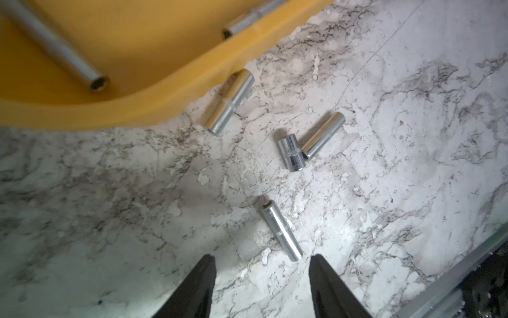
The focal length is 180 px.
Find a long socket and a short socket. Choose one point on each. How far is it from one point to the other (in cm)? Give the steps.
Long socket: at (281, 233), depth ~ 12.6 cm
Short socket: at (291, 154), depth ~ 12.9 cm
Difference across the image ~ 5.3 cm
Depth difference = 12.9 - 12.6 = 0.3 cm
Total distance = sqrt(difference across the image**2 + depth difference**2) = sqrt(5.3**2 + 0.3**2) = 5.3 cm
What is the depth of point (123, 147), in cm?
10.2
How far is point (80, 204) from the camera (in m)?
0.096
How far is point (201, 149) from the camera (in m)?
0.116
